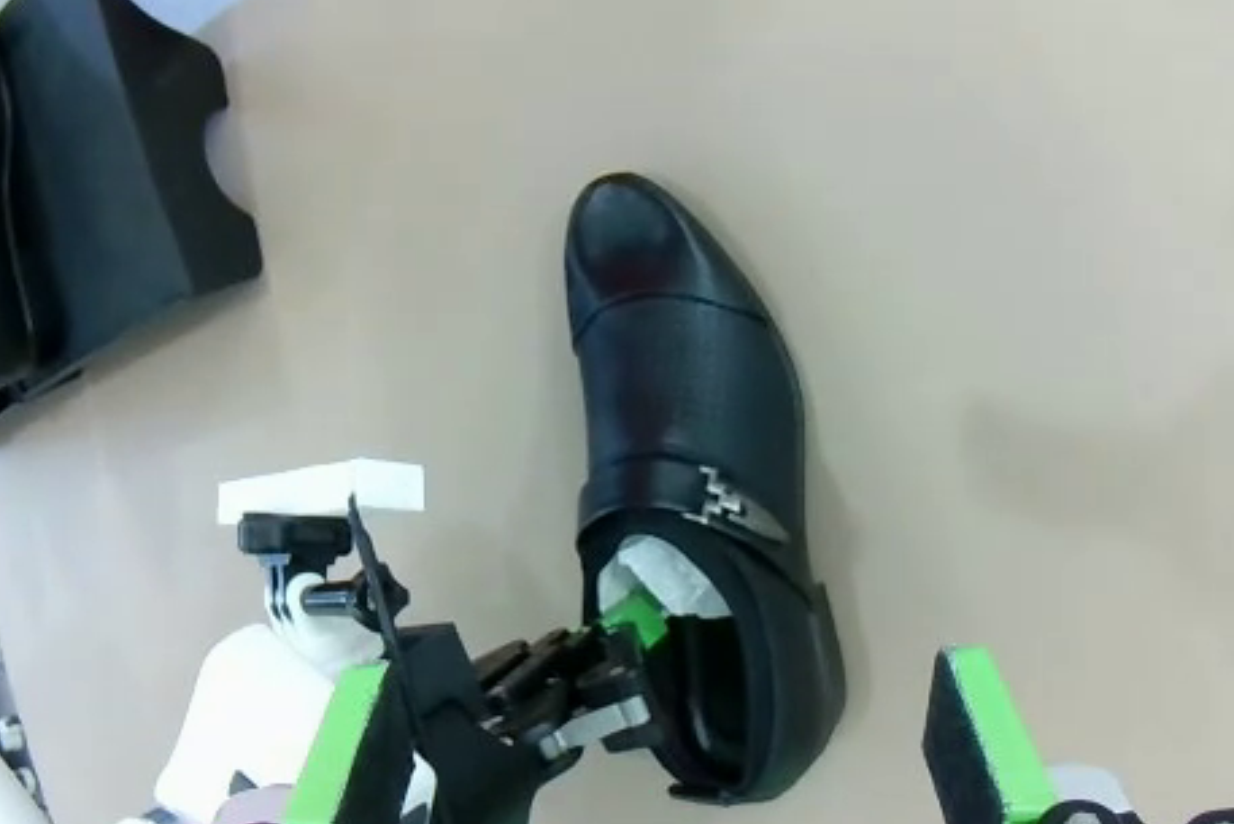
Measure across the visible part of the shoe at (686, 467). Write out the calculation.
Real size ≈ 26.8 cm
Endpoints: (642, 179), (738, 801)
Size in pixels = √((738 − 642)² + (801 − 179)²) = 629 px
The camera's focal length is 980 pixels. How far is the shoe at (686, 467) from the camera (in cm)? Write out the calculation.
Distance from the camera = focal length × real size / size in pixels = 980 × 26.8 / 629 = 41.8 cm
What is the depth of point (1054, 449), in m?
0.38
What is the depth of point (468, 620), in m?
0.51
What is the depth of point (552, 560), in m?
0.49
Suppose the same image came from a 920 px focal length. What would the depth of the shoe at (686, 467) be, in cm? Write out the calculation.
Distance from the camera = focal length × real size / size in pixels = 920 × 26.8 / 629 = 39.2 cm
